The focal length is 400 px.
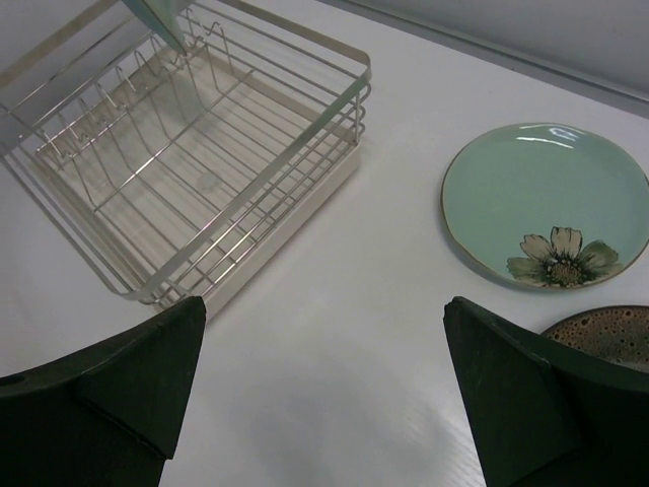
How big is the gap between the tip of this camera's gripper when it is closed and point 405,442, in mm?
250

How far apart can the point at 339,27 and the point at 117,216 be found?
428mm

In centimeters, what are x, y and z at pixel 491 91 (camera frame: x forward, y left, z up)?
(50.0, -20.1, 19.8)

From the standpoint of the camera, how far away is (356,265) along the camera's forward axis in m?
0.425

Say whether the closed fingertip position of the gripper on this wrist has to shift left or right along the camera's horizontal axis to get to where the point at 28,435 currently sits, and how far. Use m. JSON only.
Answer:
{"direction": "left", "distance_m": 0.045}

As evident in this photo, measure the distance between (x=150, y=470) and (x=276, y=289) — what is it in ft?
1.075

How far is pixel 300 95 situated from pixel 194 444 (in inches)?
17.27

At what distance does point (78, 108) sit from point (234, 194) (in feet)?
0.985

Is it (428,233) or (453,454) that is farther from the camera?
(428,233)

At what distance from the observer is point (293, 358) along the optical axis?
1.288 ft

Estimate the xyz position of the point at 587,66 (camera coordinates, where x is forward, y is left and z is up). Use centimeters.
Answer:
(51.0, -33.1, 23.5)

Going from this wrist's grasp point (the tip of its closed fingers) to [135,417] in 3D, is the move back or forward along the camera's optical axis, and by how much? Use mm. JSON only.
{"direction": "back", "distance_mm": 54}

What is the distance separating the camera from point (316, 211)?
46.5cm

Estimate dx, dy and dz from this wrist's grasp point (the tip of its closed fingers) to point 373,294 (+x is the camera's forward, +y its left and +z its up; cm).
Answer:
(25.9, -4.5, -2.6)

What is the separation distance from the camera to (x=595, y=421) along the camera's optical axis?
0.066 meters

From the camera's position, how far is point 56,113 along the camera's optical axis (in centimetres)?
56.8

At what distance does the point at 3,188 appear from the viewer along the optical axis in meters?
0.590

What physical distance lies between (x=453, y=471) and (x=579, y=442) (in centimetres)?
30.1

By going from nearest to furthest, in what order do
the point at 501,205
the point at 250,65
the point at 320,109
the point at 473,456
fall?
the point at 473,456 → the point at 501,205 → the point at 320,109 → the point at 250,65

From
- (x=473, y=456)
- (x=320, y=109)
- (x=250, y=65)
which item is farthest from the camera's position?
(x=250, y=65)

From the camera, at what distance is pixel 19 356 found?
17.86 inches

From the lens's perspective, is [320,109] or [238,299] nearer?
[238,299]

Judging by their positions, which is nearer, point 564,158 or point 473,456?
point 473,456

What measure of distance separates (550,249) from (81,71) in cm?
66.7

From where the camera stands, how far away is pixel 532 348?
0.093m

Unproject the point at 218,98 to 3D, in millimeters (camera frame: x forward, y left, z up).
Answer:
(560, 160, 211)

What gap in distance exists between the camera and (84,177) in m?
0.532
